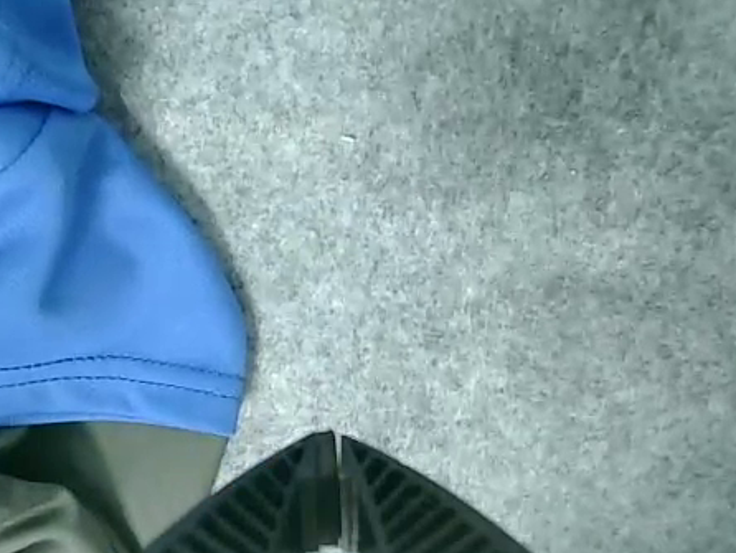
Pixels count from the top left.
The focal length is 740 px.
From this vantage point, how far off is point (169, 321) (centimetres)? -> approx. 20.3 cm
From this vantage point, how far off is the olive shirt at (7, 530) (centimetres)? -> approx. 19.8 cm
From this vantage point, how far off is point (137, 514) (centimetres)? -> approx. 22.1 cm
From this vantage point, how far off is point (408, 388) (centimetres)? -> approx. 22.0 cm
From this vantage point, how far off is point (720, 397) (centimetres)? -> approx. 21.9 cm
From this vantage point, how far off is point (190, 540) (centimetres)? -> approx. 9.8 cm
